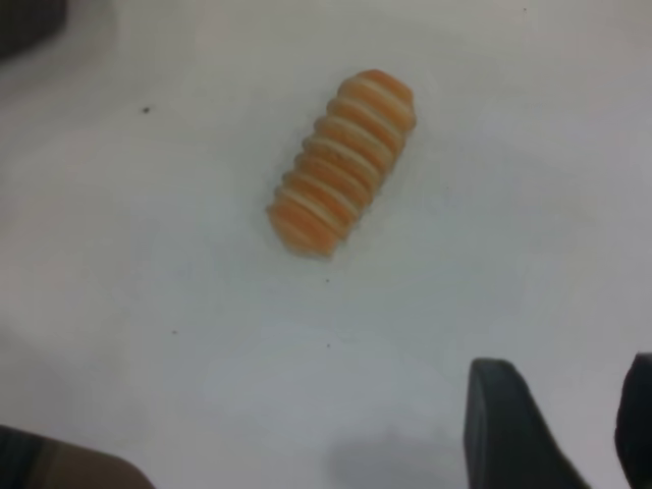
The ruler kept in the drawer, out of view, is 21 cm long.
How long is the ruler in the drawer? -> 21 cm
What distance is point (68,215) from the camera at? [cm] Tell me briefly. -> Somewhere near 44.6 centimetres.
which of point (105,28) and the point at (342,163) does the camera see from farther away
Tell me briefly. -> Point (105,28), I'd say.
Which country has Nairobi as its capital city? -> Kenya
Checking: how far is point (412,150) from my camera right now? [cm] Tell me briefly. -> About 46.8 centimetres.
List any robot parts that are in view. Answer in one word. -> Gripper
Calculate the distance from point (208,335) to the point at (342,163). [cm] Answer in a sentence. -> The distance is about 14.9 centimetres.
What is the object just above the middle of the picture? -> An orange piece with pale ridges
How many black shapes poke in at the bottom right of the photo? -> There are two black shapes there.
